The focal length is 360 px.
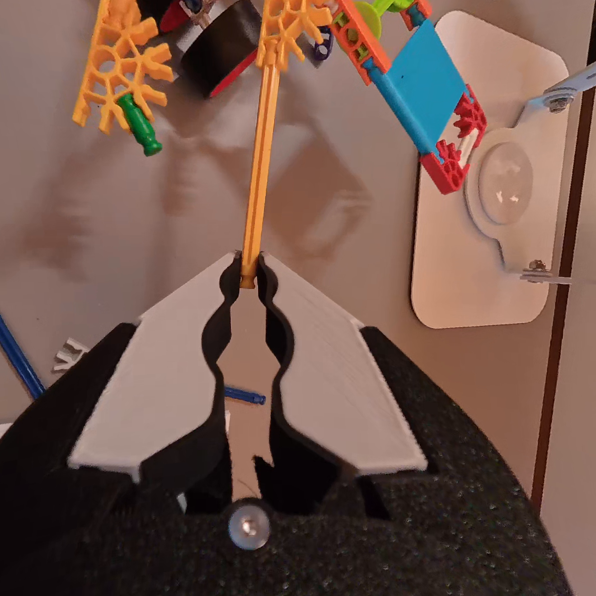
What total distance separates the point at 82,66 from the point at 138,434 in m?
0.177

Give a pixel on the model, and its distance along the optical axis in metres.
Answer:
(293, 5), 0.121 metres

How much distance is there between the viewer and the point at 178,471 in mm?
65

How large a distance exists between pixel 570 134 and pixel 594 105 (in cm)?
4.7

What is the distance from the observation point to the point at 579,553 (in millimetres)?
462

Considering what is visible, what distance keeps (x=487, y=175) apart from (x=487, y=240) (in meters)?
0.051

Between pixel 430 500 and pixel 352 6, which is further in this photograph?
pixel 352 6

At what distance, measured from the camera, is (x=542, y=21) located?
0.323 metres

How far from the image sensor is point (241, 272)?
0.432 ft

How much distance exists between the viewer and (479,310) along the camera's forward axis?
319mm

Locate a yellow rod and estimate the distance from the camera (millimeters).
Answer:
[258, 179], 130 millimeters

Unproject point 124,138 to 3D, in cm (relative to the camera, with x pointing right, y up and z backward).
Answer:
(-8.7, 7.9, -17.0)

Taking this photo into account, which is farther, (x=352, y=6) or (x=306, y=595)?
(x=352, y=6)

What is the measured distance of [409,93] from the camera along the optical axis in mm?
158

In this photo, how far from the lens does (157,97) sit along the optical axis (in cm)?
10.3

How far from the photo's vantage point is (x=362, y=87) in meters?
0.240

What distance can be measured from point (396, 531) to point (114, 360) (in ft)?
0.210

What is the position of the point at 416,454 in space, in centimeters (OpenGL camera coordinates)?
(2.0, -2.8, -6.9)
